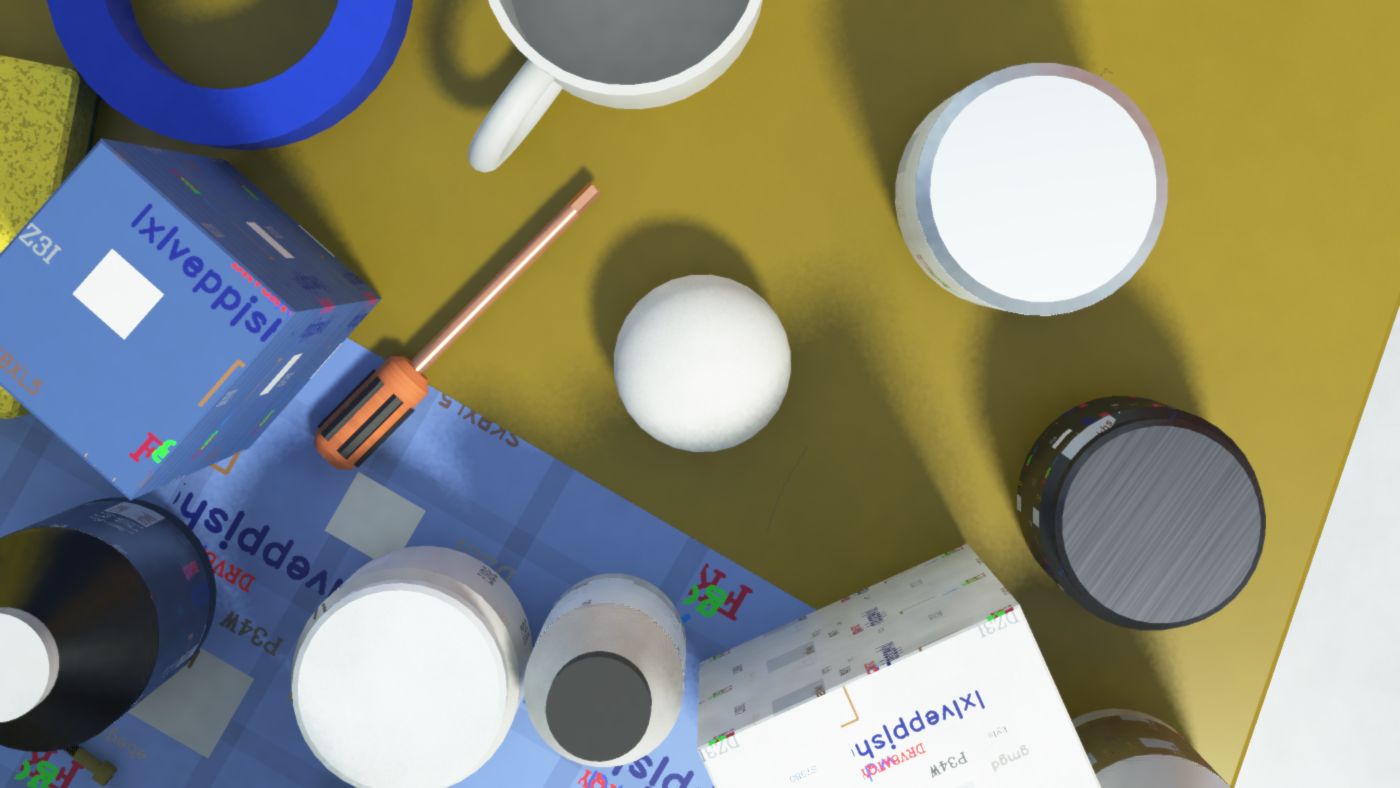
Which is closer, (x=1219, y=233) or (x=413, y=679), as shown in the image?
(x=413, y=679)

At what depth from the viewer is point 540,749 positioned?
1.021m

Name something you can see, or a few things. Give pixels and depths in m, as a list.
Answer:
- box [166, 313]: 0.804 m
- mug [608, 57]: 1.006 m

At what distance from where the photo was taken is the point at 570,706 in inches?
34.55

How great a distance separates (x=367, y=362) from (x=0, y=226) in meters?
0.126

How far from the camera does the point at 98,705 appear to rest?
884 mm

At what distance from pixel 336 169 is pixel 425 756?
0.673 ft

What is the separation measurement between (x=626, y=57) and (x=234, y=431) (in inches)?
7.40

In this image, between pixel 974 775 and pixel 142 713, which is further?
pixel 142 713

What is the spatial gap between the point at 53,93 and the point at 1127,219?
0.338 m

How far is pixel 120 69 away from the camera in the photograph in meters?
0.963

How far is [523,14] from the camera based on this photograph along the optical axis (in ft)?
3.299

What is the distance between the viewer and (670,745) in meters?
1.021

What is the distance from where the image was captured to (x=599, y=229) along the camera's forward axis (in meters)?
1.013

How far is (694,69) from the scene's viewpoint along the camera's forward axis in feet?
3.007

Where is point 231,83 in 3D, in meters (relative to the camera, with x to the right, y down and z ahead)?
(-0.153, -0.102, 1.011)

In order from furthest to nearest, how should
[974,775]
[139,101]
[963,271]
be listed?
1. [139,101]
2. [963,271]
3. [974,775]

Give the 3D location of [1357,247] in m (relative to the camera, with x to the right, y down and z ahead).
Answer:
(0.215, -0.048, 1.012)
